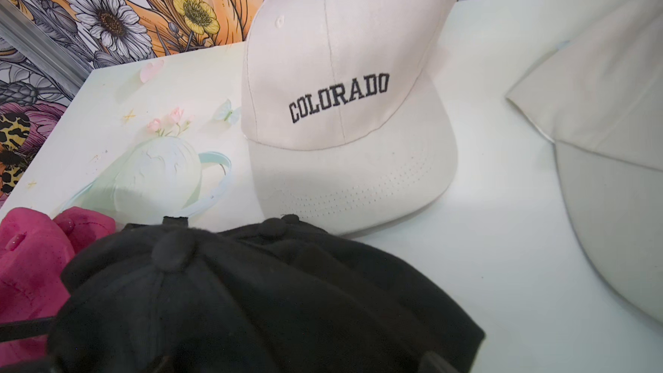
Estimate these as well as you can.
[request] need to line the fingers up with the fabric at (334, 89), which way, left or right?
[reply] Right
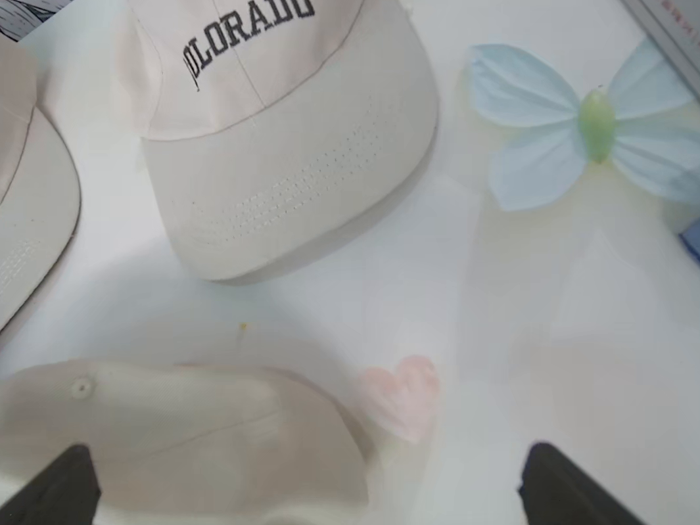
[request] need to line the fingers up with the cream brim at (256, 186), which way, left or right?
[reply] Left
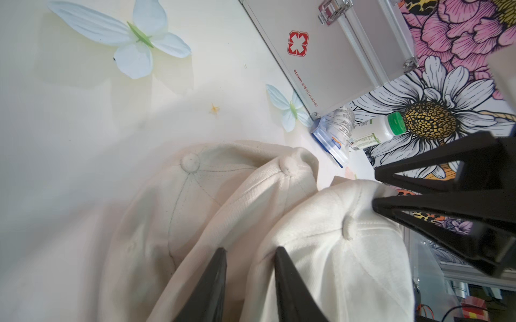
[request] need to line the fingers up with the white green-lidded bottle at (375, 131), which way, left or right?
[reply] Right
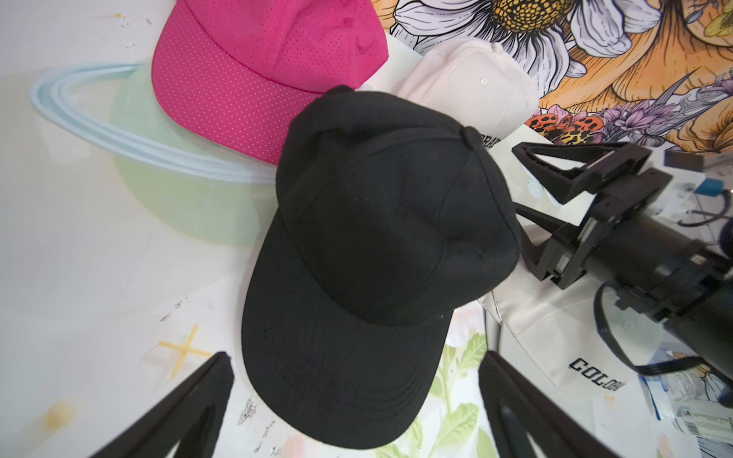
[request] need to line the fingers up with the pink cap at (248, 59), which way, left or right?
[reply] Left
